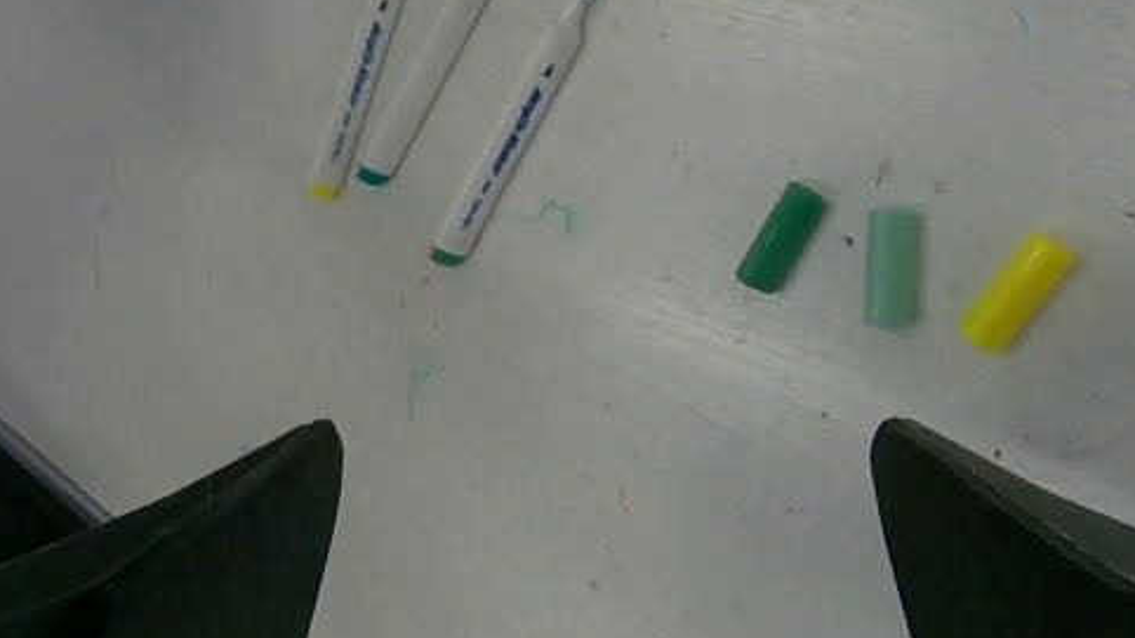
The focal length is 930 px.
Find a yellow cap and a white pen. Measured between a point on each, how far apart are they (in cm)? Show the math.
Yellow cap: pixel (1037, 264), depth ≈ 21.8 cm
White pen: pixel (458, 236), depth ≈ 31.6 cm
Difference in the image plane ≈ 15.4 cm
Depth difference = 31.6 - 21.8 = 9.8 cm
Straight-line distance = √(difference in the image plane² + depth difference²) = √(15.4² + 9.8²) = 18.3 cm
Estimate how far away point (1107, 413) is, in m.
0.217
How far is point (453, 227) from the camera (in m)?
0.315
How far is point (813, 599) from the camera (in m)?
0.261
